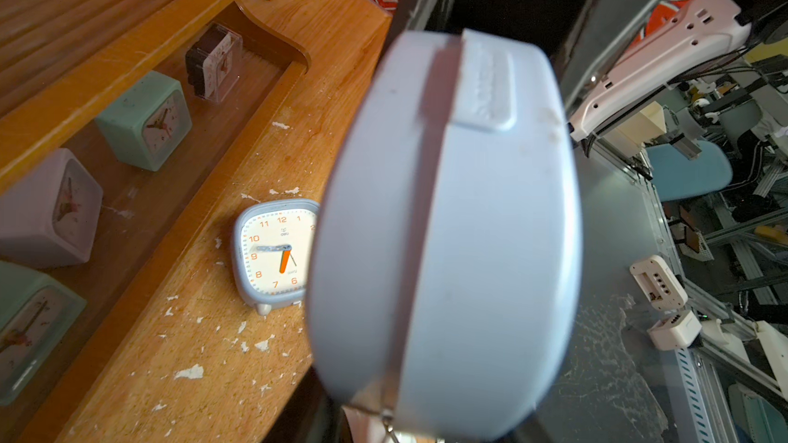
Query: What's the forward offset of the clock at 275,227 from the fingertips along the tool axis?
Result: Roughly 189 mm ahead of the tips.
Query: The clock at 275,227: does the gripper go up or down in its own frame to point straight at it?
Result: In the gripper's own frame, the vertical direction toward the clock at 275,227 is down.
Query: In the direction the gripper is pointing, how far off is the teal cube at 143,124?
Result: Around 176 mm to go.
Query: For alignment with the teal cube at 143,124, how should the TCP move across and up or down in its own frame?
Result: The move is 207 mm to the left and 17 mm up.
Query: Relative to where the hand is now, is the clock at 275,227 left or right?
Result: Going by the photo, left.
